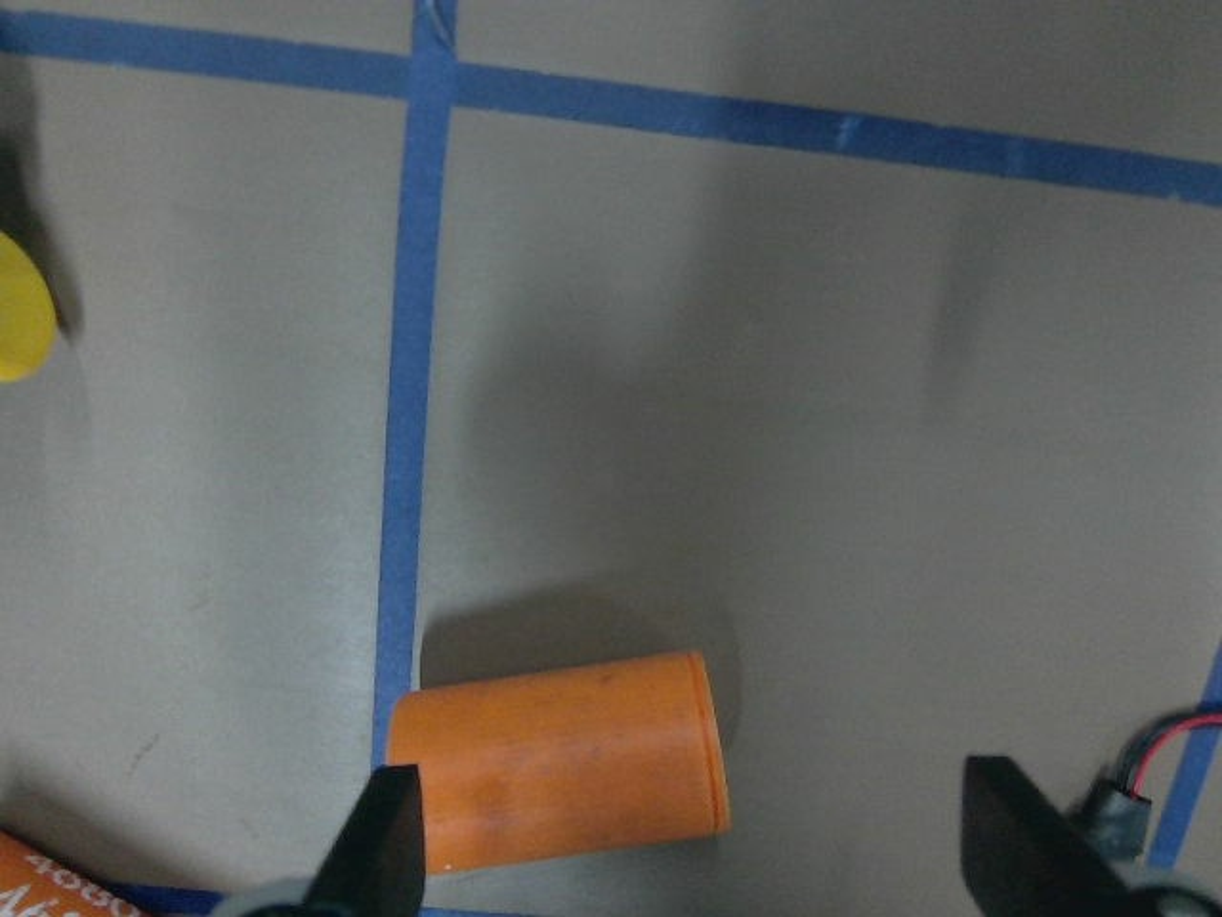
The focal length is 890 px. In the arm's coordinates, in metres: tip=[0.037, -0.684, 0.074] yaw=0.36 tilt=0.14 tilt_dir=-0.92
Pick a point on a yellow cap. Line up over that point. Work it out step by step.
Yellow cap: at (16, 306)
Where the gripper would land: (650, 594)
Error right in the picture ≈ -0.145 m
Error up in the picture ≈ 0.083 m
Picture right, in the arm's axes = (cos(yaw), sin(yaw)) = (cos(0.36), sin(0.36)) = (0.936, 0.352)
Picture up, in the arm's axes = (-sin(yaw), cos(yaw)) = (-0.352, 0.936)
Move = error right × picture right + error up × picture up = -0.145 × (0.936, 0.352) + 0.083 × (-0.352, 0.936) = (-0.165, 0.027) m
Target = tip + move = (0.037, -0.684) + (-0.165, 0.027) = (-0.128, -0.657) m
Length of the move = √((-0.165)² + 0.027²) = 0.167 m
Lined up before the move (within 0.02 m)? 0.167 ≥ 0.02, so no
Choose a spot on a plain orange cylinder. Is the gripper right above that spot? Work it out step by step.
Plain orange cylinder: at (566, 755)
Where the gripper would land: (650, 594)
Error right in the picture ≈ -0.023 m
Error up in the picture ≈ -0.027 m
Picture right, in the arm's axes = (cos(yaw), sin(yaw)) = (cos(0.36), sin(0.36)) = (0.936, 0.352)
Picture up, in the arm's axes = (-sin(yaw), cos(yaw)) = (-0.352, 0.936)
Move = error right × picture right + error up × picture up = -0.023 × (0.936, 0.352) + (-0.027) × (-0.352, 0.936) = (-0.012, -0.033) m
Target = tip + move = (0.037, -0.684) + (-0.012, -0.033) = (0.025, -0.717) m
Length of the move = √((-0.012)² + (-0.033)²) = 0.035 m
Lined up (within 0.02 m)? 0.035 ≥ 0.02, so no
